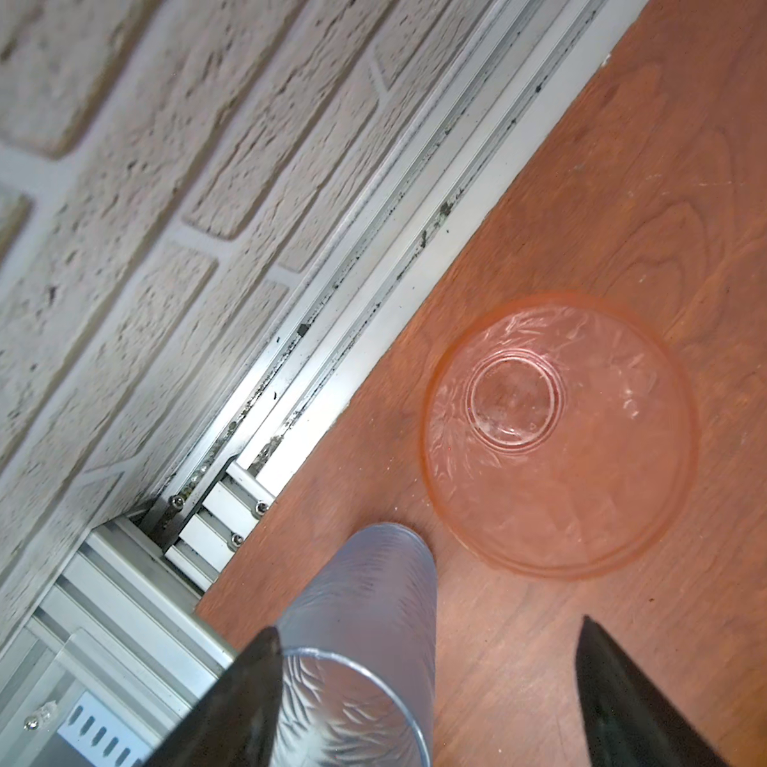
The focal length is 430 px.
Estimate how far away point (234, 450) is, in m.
0.314
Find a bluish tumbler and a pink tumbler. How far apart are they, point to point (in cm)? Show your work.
Bluish tumbler: at (360, 657), depth ≈ 14.8 cm
Pink tumbler: at (560, 435), depth ≈ 26.8 cm
Gap in the image plane ≈ 12.1 cm
Depth gap = 26.8 − 14.8 = 12.0 cm
Distance = √(gap in the image plane² + depth gap²) = √(12.1² + 12.0²) = 17.0 cm
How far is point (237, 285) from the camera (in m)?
0.243
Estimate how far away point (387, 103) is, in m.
0.253
